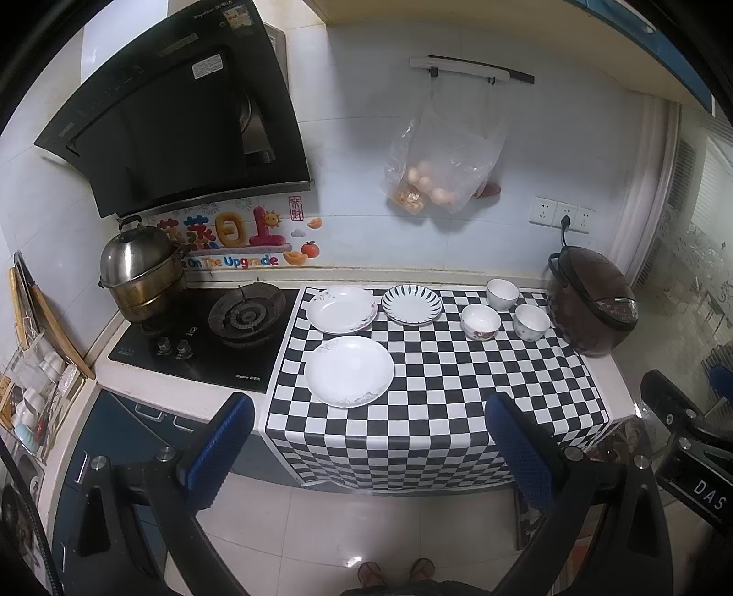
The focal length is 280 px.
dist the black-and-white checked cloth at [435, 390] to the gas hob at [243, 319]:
57.6 cm
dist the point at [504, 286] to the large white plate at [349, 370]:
55.0 cm
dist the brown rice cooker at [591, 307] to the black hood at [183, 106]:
108.2 cm
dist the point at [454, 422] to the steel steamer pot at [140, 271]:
93.0 cm
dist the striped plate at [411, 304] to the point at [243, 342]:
50.6 cm
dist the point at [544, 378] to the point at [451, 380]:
25.9 cm
